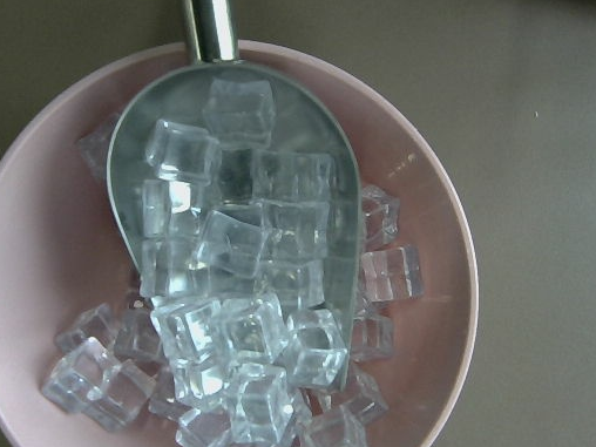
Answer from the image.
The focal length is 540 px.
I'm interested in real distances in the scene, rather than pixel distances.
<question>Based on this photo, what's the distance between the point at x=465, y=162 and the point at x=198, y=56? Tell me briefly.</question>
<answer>Roughly 7.0 inches in a straight line.</answer>
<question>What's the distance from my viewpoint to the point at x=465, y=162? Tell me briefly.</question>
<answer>Roughly 12.1 inches.</answer>
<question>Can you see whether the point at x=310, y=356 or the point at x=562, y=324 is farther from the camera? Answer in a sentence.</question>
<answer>It would be the point at x=562, y=324.</answer>
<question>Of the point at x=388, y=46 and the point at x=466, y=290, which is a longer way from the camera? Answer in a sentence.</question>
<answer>The farther one is the point at x=388, y=46.</answer>
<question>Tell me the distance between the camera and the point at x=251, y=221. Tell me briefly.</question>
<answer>Approximately 8.3 inches.</answer>
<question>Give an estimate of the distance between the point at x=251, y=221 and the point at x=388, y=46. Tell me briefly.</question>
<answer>Best guess: 6.1 inches.</answer>
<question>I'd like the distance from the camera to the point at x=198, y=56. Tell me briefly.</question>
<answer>7.5 inches or so.</answer>
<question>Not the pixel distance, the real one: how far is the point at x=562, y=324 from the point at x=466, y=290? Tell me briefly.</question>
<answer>Roughly 5.2 inches in a straight line.</answer>
